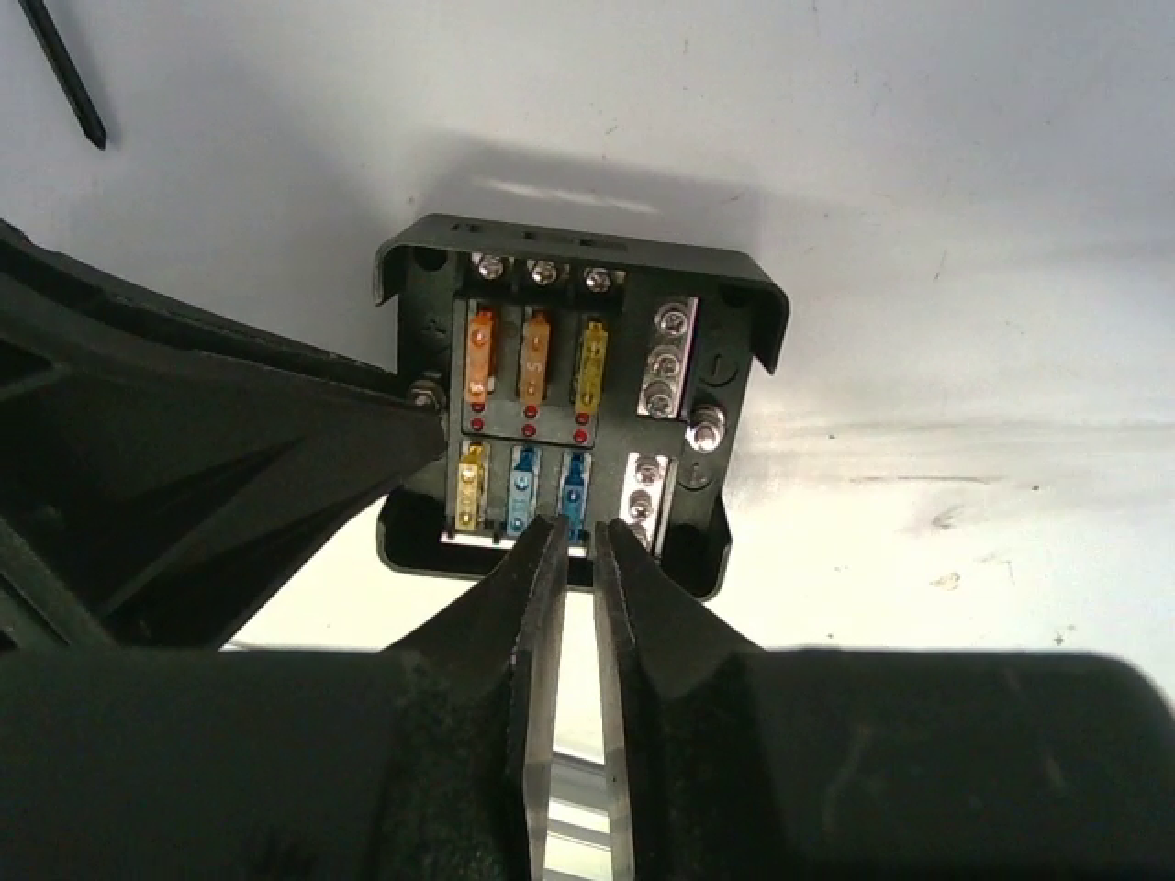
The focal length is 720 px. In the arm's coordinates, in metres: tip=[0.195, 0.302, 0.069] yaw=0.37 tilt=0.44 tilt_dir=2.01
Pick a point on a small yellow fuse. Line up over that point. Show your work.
Small yellow fuse: pixel (590, 384)
Spot straight below the gripper: (575, 456)
Gap right in the image ≈ 0.004 m
Gap up in the image ≈ 0.021 m
Image right, in the arm's axes = (cos(yaw), sin(yaw)) = (cos(0.37), sin(0.37)) = (0.932, 0.362)
Image up, in the arm's axes = (-sin(yaw), cos(yaw)) = (-0.362, 0.932)
Move = gap right × image right + gap up × image up = 0.004 × (0.932, 0.362) + 0.021 × (-0.362, 0.932) = (-0.004, 0.021) m
Target = tip + move = (0.195, 0.302) + (-0.004, 0.021) = (0.191, 0.323) m
Distance to move = √((-0.004)² + 0.021²) = 0.021 m
Lined up before the move (within 0.02 m)? 0.021 ≥ 0.02, so no
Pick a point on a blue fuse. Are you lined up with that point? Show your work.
Blue fuse: pixel (524, 476)
Spot straight below the gripper: (575, 456)
Gap right in the image ≈ -0.013 m
Gap up in the image ≈ -0.003 m
Image right, in the arm's axes = (cos(yaw), sin(yaw)) = (cos(0.37), sin(0.37)) = (0.932, 0.362)
Image up, in the arm's axes = (-sin(yaw), cos(yaw)) = (-0.362, 0.932)
Move = gap right × image right + gap up × image up = -0.013 × (0.932, 0.362) + (-0.003) × (-0.362, 0.932) = (-0.011, -0.008) m
Target = tip + move = (0.195, 0.302) + (-0.011, -0.008) = (0.184, 0.294) m
Distance to move = √((-0.011)² + (-0.008)²) = 0.014 m
Lined up (within 0.02 m)? 0.014 < 0.02, so yes
